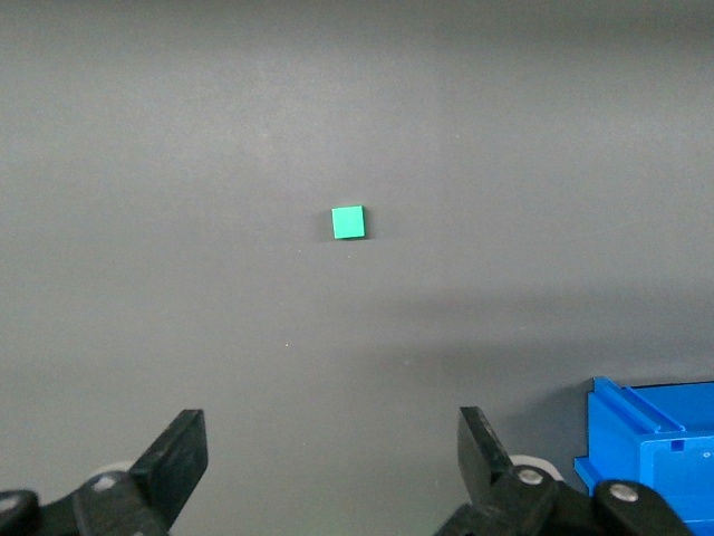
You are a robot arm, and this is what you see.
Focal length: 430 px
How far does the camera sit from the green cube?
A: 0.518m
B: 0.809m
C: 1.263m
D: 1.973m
A
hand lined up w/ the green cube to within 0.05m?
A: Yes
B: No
B
